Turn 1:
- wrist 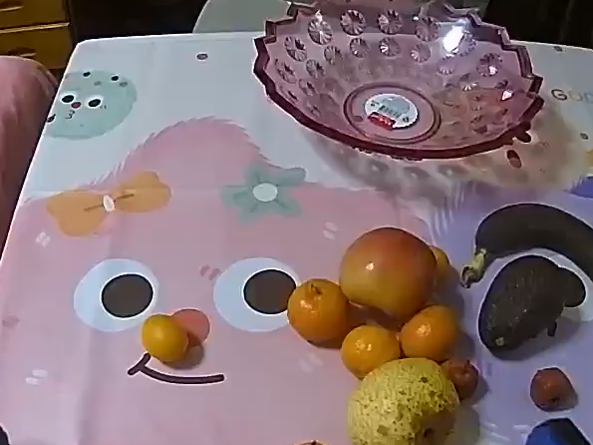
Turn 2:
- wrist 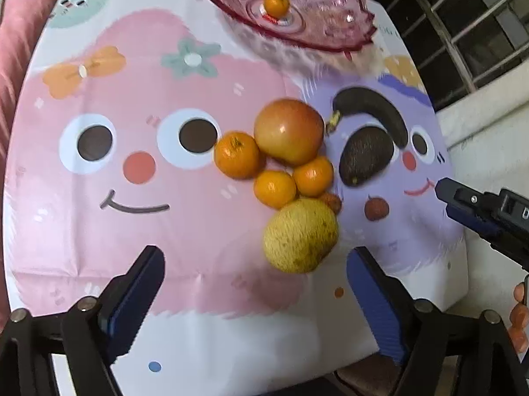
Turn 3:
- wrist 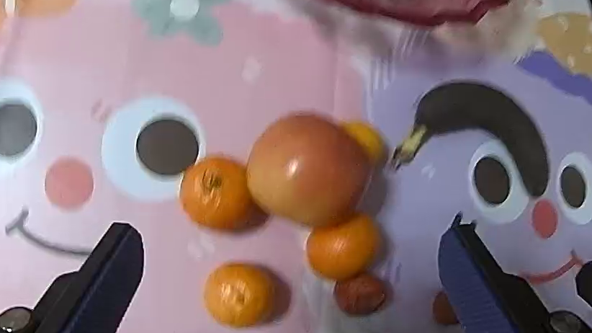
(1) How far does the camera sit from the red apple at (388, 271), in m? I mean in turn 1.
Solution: 0.398 m
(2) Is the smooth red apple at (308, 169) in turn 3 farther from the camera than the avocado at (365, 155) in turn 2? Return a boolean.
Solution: false
